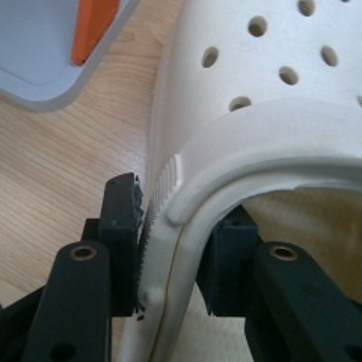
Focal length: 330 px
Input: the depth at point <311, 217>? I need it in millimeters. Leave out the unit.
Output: 165
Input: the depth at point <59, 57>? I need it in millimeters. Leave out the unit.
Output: 172
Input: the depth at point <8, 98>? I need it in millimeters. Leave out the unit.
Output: 173
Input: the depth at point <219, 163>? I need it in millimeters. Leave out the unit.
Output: 72
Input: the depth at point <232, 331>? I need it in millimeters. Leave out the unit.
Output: 153
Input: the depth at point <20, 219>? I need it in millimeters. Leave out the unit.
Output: 157
